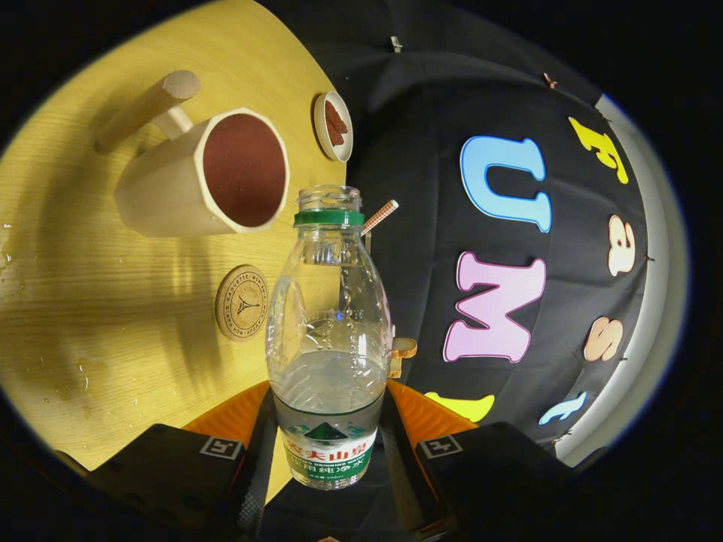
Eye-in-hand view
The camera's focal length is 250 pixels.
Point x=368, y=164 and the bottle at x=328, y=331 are 0.706 m apart.
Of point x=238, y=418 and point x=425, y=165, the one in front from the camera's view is point x=238, y=418.
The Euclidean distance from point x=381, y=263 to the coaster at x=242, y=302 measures 0.493 m.
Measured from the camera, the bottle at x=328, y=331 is 0.094 m away.
